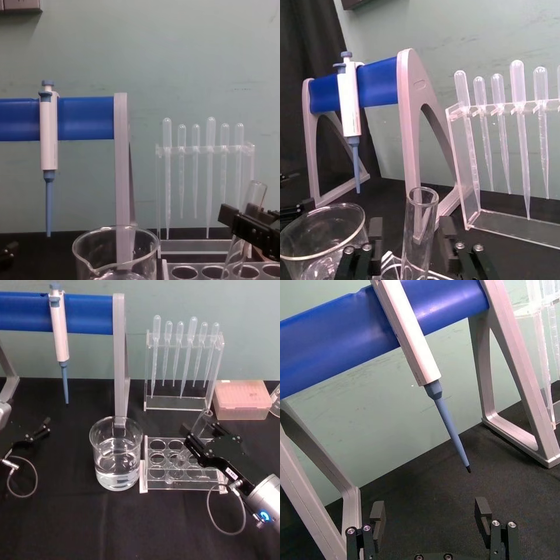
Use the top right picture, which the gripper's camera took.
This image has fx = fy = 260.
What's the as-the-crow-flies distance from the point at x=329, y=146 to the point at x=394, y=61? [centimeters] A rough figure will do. about 64 centimeters
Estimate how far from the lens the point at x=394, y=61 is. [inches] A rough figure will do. about 15 inches
